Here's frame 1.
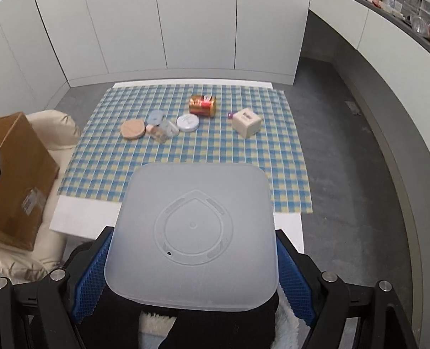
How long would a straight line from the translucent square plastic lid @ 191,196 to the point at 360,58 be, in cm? 191 centimeters.
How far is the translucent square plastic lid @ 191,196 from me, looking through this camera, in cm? 11 centimeters.
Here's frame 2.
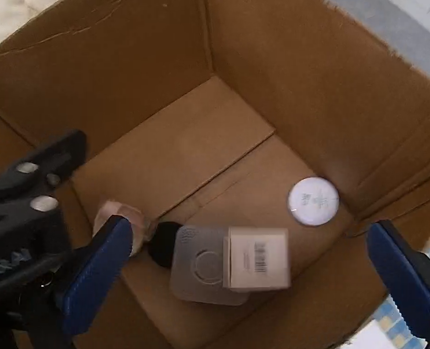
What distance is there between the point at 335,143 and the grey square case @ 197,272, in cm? 19 centimeters.
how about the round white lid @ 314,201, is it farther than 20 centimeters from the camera Yes.
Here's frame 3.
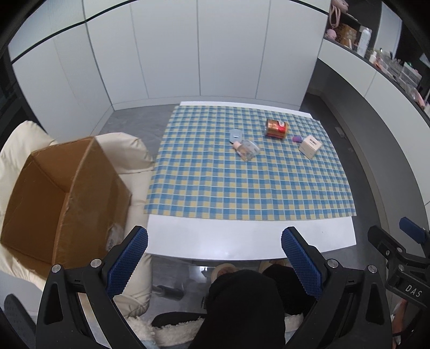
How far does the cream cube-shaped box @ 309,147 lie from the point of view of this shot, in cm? 43 centimeters.
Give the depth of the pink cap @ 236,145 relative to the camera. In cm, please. 45 centimeters.
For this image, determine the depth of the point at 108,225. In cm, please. 29 centimeters.
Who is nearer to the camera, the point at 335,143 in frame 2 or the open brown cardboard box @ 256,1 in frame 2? The open brown cardboard box @ 256,1 in frame 2.
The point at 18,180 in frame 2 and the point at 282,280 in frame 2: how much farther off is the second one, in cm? 17 centimeters.
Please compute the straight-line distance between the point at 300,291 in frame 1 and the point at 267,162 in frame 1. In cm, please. 44 centimeters.
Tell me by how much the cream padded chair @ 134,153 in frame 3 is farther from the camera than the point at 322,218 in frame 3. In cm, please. 7 centimeters.
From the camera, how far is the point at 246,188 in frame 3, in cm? 40 centimeters.
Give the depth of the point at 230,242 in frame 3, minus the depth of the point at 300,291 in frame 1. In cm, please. 26 centimeters.
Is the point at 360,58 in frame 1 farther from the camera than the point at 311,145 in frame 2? Yes.
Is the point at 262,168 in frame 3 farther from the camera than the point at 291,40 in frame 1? No.
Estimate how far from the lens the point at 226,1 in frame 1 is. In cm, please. 98 centimeters.
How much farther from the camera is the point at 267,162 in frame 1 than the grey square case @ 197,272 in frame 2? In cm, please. 22 centimeters.
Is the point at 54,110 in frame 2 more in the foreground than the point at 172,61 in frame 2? Yes.
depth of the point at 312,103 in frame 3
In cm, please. 148 centimeters.
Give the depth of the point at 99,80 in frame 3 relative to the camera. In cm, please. 102 centimeters.
